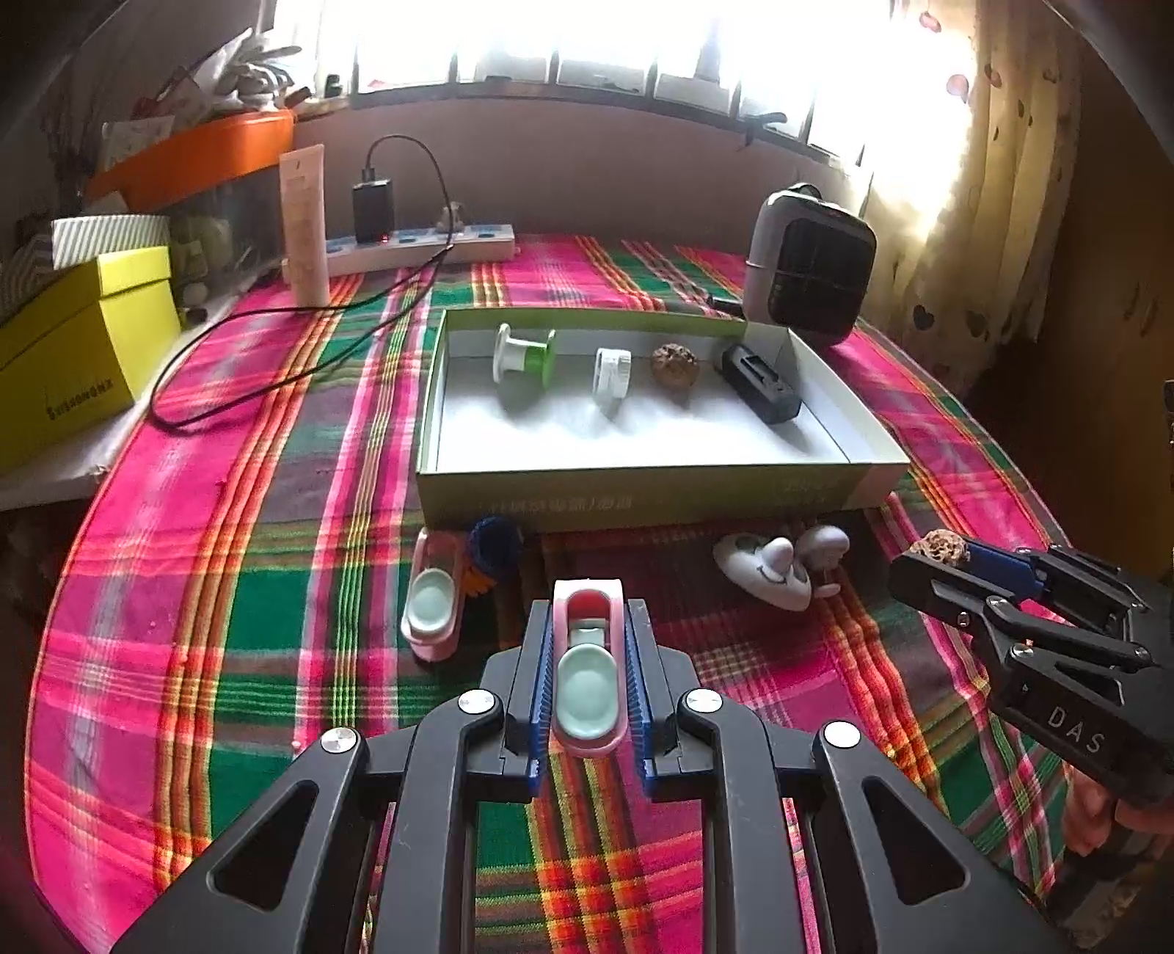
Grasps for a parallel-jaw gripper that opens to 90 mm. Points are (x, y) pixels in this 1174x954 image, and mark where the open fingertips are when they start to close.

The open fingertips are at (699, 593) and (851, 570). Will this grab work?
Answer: Yes

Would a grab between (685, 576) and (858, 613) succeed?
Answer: Yes

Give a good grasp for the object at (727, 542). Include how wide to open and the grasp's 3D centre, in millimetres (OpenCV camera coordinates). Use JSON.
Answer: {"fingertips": [[688, 560], [853, 583]], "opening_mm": 81, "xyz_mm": [81, 31, 177]}

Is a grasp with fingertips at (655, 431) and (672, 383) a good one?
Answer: No

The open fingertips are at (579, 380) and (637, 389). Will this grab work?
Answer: Yes

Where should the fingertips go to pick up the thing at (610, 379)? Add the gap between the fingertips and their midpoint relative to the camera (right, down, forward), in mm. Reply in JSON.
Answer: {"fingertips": [[572, 387], [643, 394]], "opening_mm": 40, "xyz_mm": [12, -61, 251]}

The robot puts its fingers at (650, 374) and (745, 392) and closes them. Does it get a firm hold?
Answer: No

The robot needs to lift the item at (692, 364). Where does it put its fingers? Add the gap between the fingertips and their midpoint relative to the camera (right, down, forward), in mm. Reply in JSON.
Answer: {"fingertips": [[620, 372], [720, 391]], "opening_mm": 64, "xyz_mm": [52, -72, 269]}

